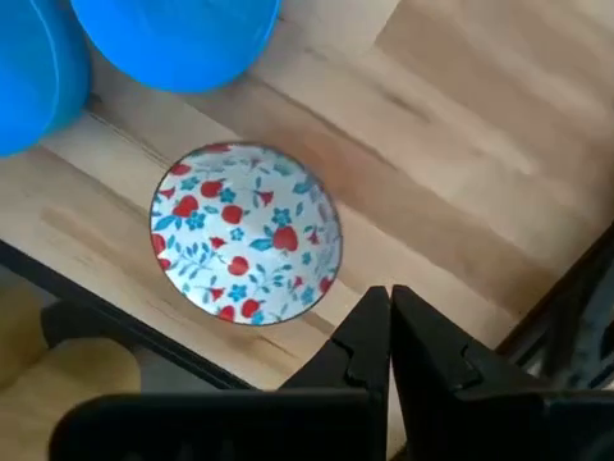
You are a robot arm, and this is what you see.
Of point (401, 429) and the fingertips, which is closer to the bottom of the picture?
Point (401, 429) is nearer the bottom of the picture than the fingertips.
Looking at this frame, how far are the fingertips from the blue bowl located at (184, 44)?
Something like 0.243 m.
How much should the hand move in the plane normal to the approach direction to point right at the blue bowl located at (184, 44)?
Go 0.120 m left and 0.076 m up.
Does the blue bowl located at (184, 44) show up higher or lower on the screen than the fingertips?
The blue bowl located at (184, 44) is higher in the image.
